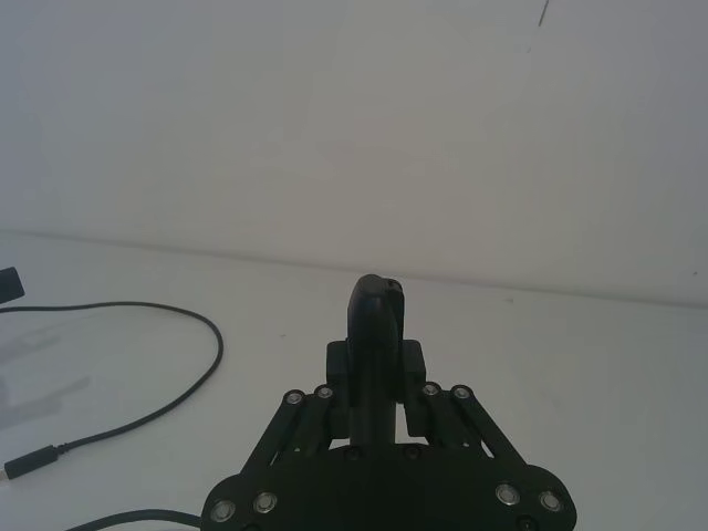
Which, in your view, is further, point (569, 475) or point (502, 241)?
point (502, 241)

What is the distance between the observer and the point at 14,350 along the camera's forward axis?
397mm

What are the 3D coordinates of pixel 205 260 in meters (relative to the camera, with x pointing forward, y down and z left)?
(0.561, -0.006, 0.195)

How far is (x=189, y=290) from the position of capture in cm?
49.7

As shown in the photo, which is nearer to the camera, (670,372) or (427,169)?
(670,372)

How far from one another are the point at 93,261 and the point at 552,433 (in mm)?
558

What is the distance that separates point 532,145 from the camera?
1.657 ft

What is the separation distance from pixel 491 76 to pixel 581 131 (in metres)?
0.12

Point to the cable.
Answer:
(221,342)

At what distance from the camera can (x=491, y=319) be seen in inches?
19.03

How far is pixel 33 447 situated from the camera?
0.30 meters

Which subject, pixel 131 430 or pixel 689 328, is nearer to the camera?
pixel 131 430

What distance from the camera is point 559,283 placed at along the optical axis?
1.907 ft

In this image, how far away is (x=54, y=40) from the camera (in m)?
0.53

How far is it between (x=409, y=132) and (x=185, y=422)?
38.9 centimetres

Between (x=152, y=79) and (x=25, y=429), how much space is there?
0.42 m

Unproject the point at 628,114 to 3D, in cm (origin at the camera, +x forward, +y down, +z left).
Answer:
(47.3, -16.6, -30.0)

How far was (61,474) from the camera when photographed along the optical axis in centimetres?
28.5
